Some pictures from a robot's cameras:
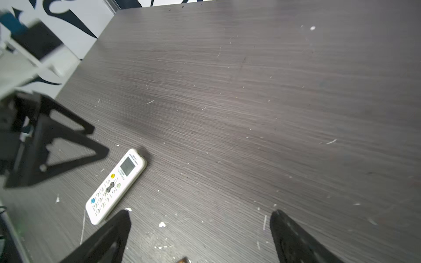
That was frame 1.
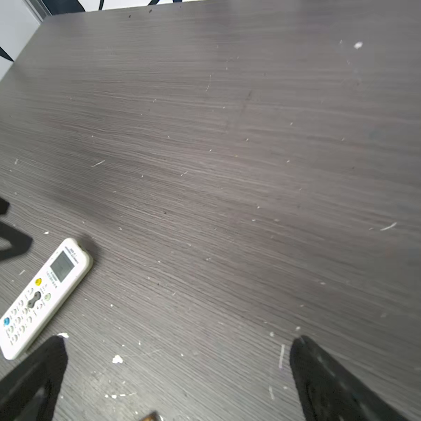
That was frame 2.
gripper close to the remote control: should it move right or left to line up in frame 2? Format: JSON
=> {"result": "left"}
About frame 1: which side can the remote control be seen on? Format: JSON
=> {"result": "left"}
